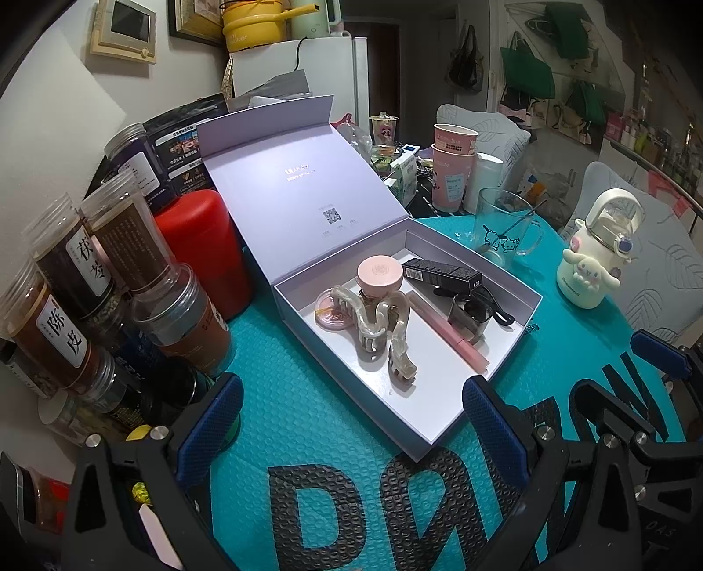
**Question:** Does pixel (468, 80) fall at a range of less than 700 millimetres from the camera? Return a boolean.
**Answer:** False

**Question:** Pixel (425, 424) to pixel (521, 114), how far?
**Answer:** Roughly 2096 millimetres.

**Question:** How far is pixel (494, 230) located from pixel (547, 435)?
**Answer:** Roughly 323 millimetres.

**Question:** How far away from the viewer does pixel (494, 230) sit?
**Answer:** Roughly 322 millimetres.

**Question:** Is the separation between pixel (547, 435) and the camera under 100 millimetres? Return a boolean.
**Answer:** True

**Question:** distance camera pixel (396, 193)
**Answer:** Roughly 452 millimetres.

